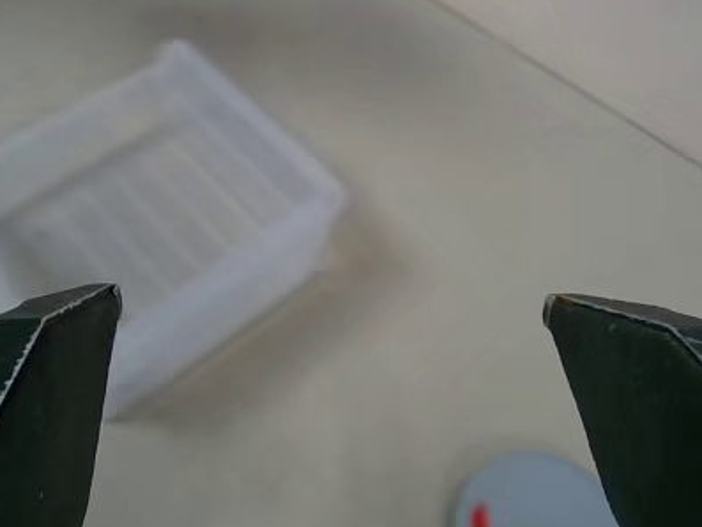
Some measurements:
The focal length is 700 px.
The distance between the lens and the point at 444,32 is 31.8 centimeters.
The vector from the point at 103,336 to the point at 655,140 has a length of 25.9 centimeters.
The estimated depth of the point at 96,241 from the camera is 24.1 centimeters.
